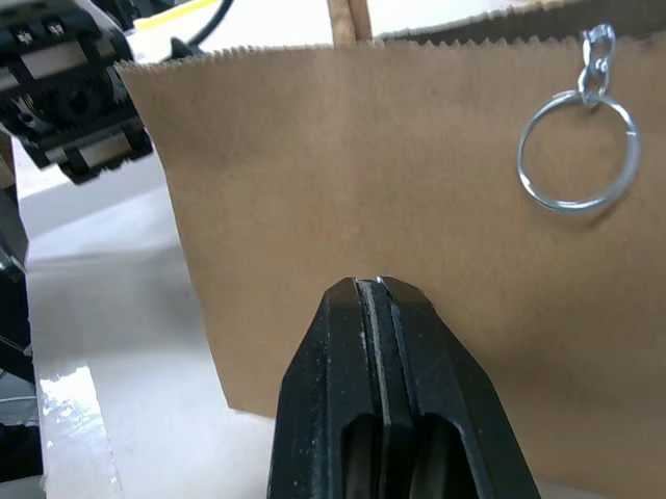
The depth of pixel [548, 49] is 75 millimetres.
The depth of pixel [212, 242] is 124 millimetres.
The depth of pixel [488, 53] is 79 millimetres.
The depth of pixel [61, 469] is 170 millimetres.
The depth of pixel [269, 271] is 122 millimetres.
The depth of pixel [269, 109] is 103 millimetres.
